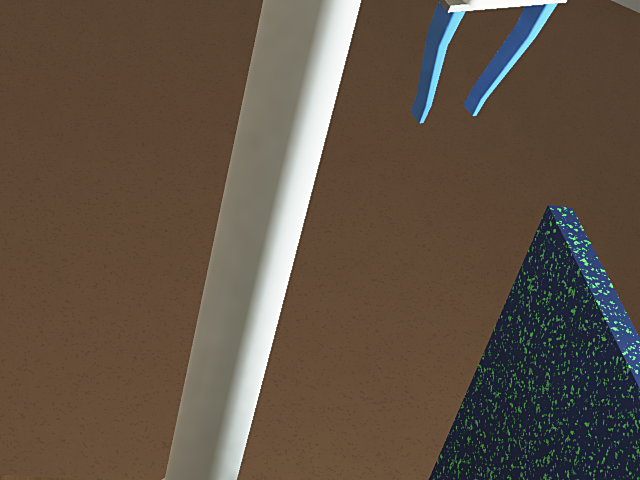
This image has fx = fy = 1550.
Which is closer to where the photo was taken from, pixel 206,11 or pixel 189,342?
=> pixel 189,342
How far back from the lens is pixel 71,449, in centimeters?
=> approximately 211 cm
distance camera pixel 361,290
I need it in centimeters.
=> approximately 260 cm
